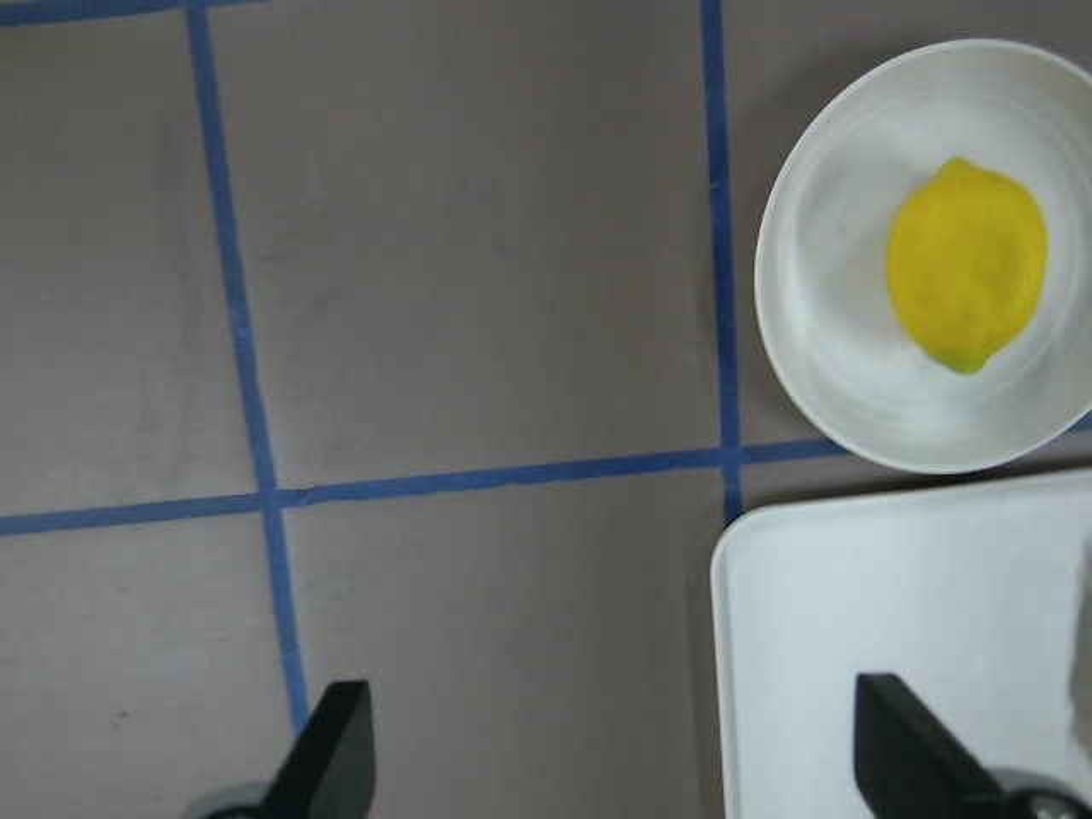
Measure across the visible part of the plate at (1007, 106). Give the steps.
Actual size ≈ 19.7 cm
Edge pixels: (923, 48), (923, 471)
Size in pixels = 471 - 48 = 423 px
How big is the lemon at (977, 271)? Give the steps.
Actual size ≈ 7.4 cm
Edge pixels: (906, 200), (1028, 322)
Size in pixels = √((1028 - 906)² + (322 - 200)²) = 173 px
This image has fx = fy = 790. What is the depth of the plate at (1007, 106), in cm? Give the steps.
Depth = focal length · actual size / size in pixels = 790 · 19.7 / 423 = 36.8 cm
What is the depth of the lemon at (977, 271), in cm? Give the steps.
Depth = focal length · actual size / size in pixels = 790 · 7.4 / 173 = 33.8 cm
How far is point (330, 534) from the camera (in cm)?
40.8
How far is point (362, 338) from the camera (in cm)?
39.0
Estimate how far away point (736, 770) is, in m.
0.440
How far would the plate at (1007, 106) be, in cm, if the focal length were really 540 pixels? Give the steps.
Depth = focal length · actual size / size in pixels = 540 · 19.7 / 423 = 25.1 cm
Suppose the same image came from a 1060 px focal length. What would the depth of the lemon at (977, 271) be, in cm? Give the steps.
Depth = focal length · actual size / size in pixels = 1060 · 7.4 / 173 = 45.3 cm
